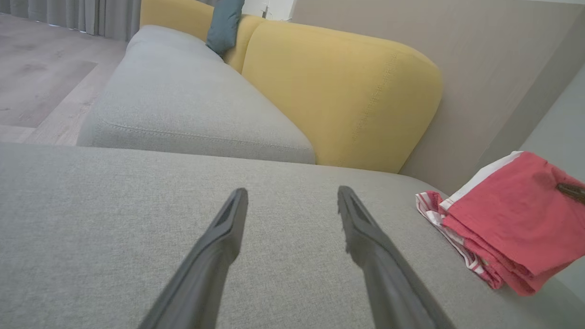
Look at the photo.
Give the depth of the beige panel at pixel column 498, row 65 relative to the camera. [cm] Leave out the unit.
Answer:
62.4
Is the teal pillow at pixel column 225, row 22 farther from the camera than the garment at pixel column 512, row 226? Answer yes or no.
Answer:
Yes.
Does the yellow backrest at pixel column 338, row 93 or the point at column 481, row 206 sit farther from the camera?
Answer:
yellow backrest at pixel column 338, row 93
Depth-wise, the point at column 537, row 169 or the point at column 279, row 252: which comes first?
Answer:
point at column 279, row 252
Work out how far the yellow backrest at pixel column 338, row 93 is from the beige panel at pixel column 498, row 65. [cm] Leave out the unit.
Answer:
44.3
